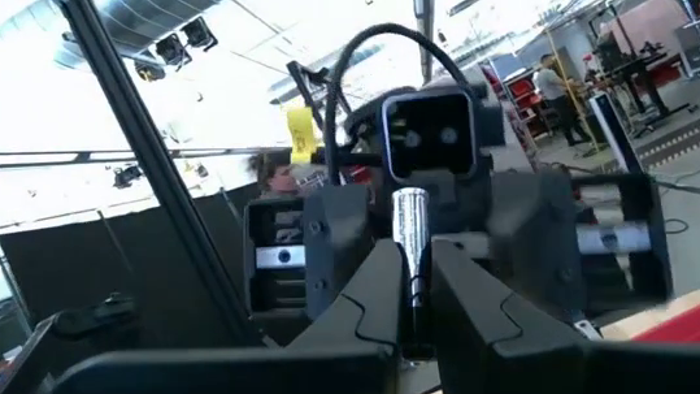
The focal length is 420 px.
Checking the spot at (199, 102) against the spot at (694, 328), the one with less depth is the spot at (694, 328).
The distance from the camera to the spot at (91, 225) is 2.68 m.
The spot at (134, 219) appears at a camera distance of 2.98 m.
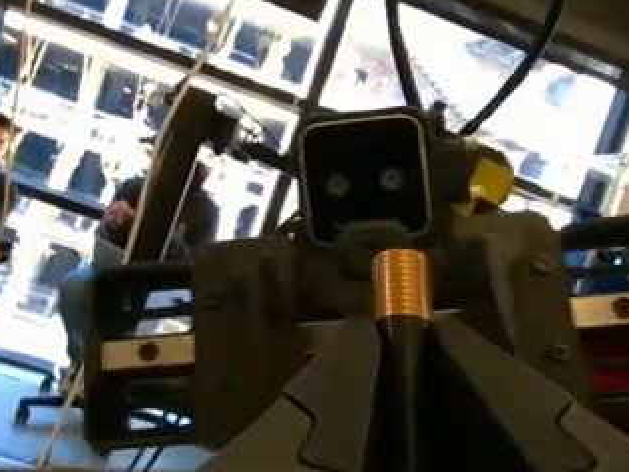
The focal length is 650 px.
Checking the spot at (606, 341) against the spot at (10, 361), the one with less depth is the spot at (606, 341).
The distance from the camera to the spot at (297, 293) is 0.19 m.
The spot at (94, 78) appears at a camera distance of 3.02 m.
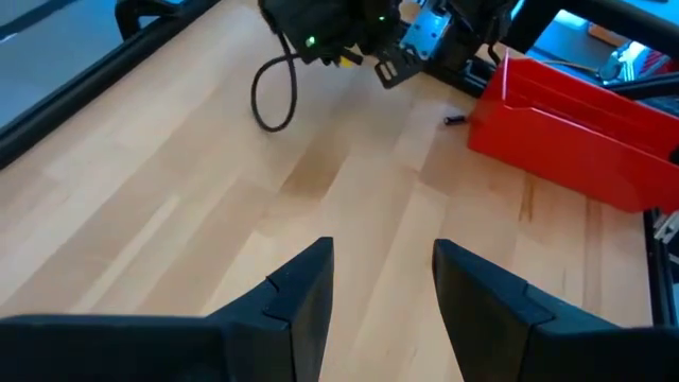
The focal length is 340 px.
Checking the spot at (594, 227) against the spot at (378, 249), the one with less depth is the spot at (378, 249).
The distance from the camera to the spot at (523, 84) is 0.48 m.
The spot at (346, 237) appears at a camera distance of 0.38 m.
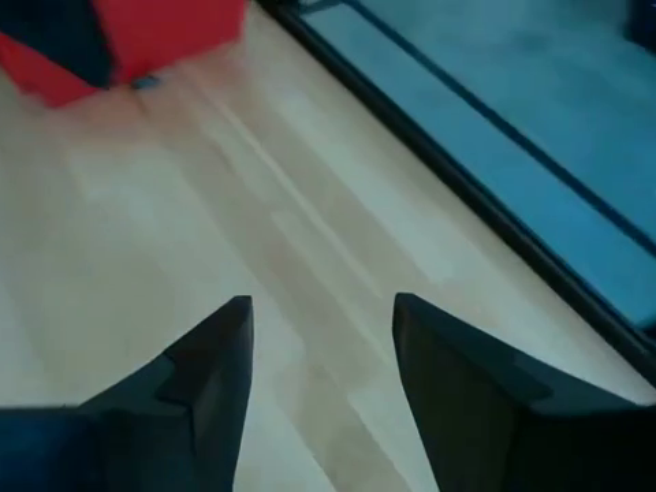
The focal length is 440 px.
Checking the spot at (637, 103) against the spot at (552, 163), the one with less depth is the spot at (552, 163).
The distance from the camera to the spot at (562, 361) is 0.42 m.
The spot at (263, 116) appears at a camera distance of 0.51 m.
